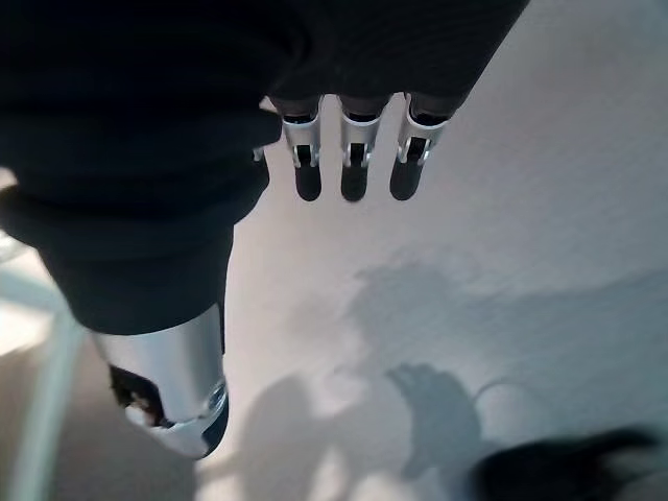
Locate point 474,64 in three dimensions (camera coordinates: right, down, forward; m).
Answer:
(0.036, -0.046, 0.076)

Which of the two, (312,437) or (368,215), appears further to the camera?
(368,215)

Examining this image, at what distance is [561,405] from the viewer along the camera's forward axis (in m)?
0.388

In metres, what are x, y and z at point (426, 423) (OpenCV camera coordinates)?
(0.139, 0.202, 0.424)

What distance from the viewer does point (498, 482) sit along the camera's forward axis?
371 millimetres

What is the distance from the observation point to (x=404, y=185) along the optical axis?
0.179 metres

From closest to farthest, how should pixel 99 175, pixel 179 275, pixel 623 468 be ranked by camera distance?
pixel 99 175 < pixel 179 275 < pixel 623 468

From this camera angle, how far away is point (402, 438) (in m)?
0.425

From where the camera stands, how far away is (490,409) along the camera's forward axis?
408 millimetres

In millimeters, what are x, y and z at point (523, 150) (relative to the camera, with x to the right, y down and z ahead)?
(342, -192, 550)

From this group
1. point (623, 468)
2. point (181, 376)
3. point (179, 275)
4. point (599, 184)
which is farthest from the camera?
point (599, 184)

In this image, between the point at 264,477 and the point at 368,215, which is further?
the point at 368,215

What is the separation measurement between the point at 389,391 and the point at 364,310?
12.6 centimetres

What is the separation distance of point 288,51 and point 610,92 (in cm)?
73.5

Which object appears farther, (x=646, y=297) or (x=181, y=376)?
(x=646, y=297)

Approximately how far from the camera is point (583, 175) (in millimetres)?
500

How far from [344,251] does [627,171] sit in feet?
1.430

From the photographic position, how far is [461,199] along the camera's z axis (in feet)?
1.841

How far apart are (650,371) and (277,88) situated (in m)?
0.523

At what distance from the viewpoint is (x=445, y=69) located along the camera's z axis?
7.4 centimetres

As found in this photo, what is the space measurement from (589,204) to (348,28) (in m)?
0.579

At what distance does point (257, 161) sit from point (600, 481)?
19.35 inches

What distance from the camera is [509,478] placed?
37.0 centimetres
